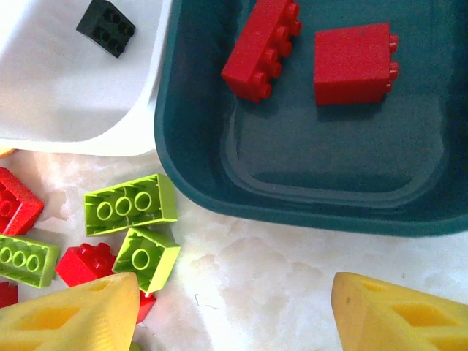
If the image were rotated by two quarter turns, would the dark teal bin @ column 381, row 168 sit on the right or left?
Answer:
left
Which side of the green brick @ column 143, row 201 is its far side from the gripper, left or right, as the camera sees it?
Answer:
left
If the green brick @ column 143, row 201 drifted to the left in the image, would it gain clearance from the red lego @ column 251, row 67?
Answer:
yes
